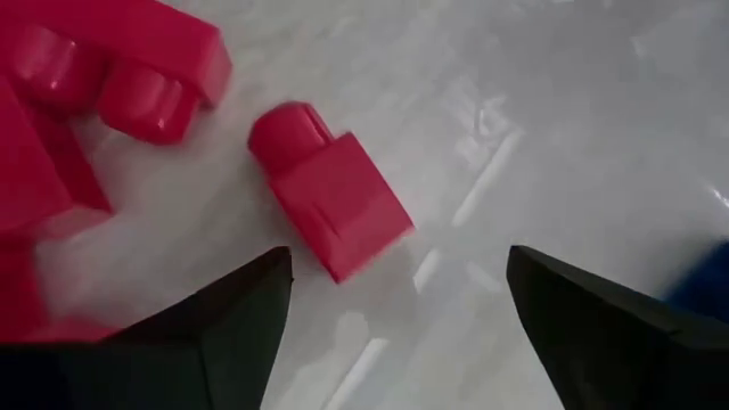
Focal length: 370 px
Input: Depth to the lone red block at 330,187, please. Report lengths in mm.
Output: 115 mm
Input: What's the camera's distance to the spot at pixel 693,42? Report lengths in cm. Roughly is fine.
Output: 21 cm
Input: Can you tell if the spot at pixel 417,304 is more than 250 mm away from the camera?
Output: No
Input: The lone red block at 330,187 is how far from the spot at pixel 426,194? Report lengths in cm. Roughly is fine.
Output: 6 cm
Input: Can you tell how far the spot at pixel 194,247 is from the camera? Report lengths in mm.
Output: 133 mm
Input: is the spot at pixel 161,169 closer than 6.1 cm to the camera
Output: No
